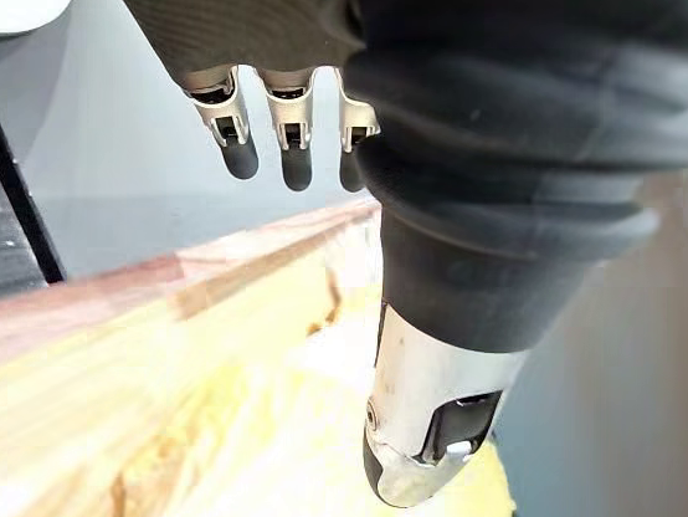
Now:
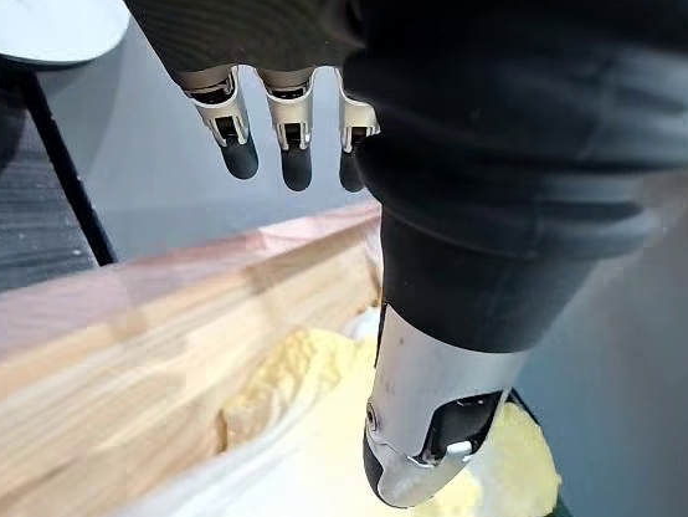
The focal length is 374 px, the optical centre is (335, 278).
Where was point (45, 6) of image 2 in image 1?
out of view
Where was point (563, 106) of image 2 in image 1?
on the gripper
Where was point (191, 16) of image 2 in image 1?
on the gripper
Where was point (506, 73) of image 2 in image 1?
on the gripper
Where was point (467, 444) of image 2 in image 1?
on the gripper
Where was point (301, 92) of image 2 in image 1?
on the gripper
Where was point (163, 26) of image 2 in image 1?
on the gripper
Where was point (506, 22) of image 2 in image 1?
on the gripper
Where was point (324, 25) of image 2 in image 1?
on the gripper
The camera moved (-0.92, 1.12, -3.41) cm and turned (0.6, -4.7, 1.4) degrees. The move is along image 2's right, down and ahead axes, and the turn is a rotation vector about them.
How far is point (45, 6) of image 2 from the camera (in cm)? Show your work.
Match in image 1: out of view, so can't triangulate
Estimated depth ≈ 49.8 cm
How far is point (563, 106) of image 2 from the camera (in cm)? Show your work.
Match in image 1: it moves with the camera, so can't triangulate
Estimated depth ≈ 4.4 cm
